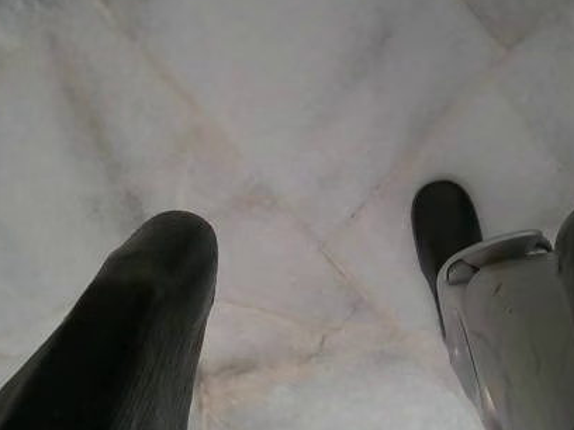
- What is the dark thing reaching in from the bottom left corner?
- A dark, rounded gripper finger
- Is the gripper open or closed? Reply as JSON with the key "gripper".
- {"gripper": "open"}
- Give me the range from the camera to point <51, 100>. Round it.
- That's 66 cm.
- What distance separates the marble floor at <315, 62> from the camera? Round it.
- I'd estimate 59 cm.
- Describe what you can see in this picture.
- The view looks down at a pale, marble-like floor with brownish veins and lines. Dark, rounded finger-like parts reach in from the lower left and the right side. A grey, smooth part with a raised rim sits in the lower right corner.
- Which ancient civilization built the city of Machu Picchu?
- Machu Picchu was built by the Inca.
